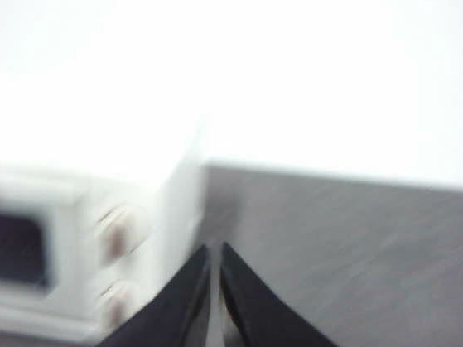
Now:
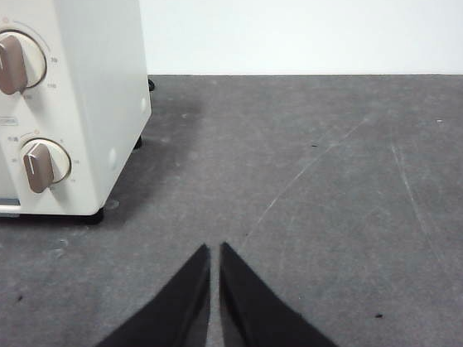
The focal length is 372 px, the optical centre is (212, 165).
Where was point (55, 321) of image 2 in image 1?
out of view
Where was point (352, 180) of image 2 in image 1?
[375, 316]
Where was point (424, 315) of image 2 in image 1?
out of view
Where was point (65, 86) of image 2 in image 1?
[156, 251]
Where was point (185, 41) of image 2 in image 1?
[226, 136]
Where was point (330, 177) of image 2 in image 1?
[356, 309]
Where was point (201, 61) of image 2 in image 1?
[238, 154]
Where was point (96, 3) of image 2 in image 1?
[181, 171]
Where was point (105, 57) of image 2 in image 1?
[180, 207]
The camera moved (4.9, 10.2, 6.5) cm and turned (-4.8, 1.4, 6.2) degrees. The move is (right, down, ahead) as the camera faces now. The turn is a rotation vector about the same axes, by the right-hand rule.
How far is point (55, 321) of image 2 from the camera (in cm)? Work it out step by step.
Same point in image 1: out of view, so can't triangulate
Depth ~ 24.9 cm
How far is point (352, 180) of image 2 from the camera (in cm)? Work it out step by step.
Same point in image 1: (375, 316)
Lens distortion: small
Without the rotation = (375, 316) rotated by (4.8, -1.4, -6.2) degrees = (373, 262)
Parallax in y = 262 - 180 = 82 px
Pixels from centre = 262 - 165 = 97 px
Depth = (focal length * move down - pixels from centre * move ahead) / parallax = (372 * 10.2 - 97 * 6.5) / 82 = (3794.4 - 630.5) / 82 = 3163.9 / 82 = 38.6 cm
